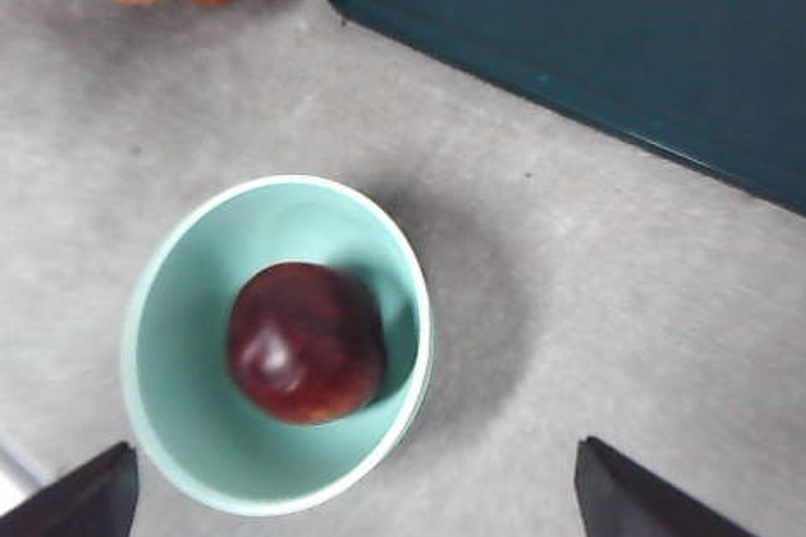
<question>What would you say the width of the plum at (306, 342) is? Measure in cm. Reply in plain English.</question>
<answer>The span of the plum at (306, 342) from edge to edge is 5.7 cm.</answer>
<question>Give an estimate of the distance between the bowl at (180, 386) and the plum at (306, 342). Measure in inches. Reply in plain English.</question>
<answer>Measured point to point, the bowl at (180, 386) and the plum at (306, 342) are 2.5 in apart.</answer>
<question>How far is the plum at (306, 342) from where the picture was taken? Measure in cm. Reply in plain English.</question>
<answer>The distance from the camera to the plum at (306, 342) is 26.6 cm.</answer>
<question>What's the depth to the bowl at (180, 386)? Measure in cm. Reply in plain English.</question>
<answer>The camera is separated from the bowl at (180, 386) by 30.0 cm.</answer>
